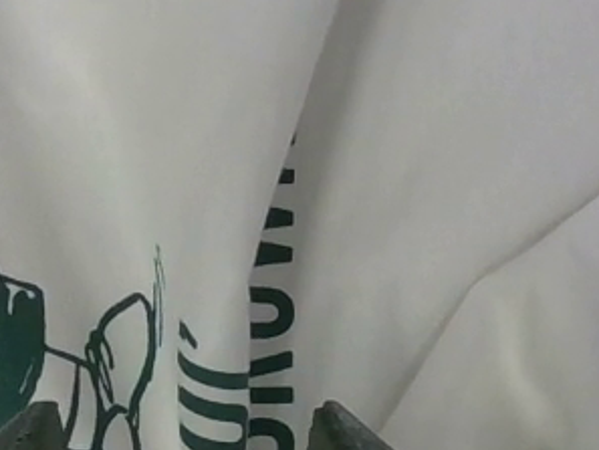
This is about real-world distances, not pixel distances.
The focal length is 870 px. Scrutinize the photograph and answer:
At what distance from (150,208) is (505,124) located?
96mm

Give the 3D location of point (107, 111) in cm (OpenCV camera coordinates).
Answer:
(-5.2, -3.0, 23.5)

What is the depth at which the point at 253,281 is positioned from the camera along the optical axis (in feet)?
0.763

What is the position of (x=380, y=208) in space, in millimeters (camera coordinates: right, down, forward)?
(20, -4, 236)

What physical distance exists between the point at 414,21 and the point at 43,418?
155mm

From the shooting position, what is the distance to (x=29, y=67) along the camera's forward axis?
0.772ft

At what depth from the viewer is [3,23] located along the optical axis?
0.775 ft

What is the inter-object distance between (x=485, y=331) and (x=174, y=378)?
82 millimetres

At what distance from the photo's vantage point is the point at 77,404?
0.219m

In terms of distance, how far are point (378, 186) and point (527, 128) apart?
4.1 centimetres

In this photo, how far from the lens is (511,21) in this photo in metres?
0.243

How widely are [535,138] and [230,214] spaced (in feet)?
0.269

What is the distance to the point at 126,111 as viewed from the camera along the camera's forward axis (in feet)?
0.772

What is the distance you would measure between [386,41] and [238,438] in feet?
0.364

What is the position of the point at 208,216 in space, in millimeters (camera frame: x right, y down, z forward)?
(-25, -2, 233)

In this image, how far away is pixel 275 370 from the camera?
0.231 m

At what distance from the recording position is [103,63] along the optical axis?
0.776ft

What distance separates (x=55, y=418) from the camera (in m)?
0.137
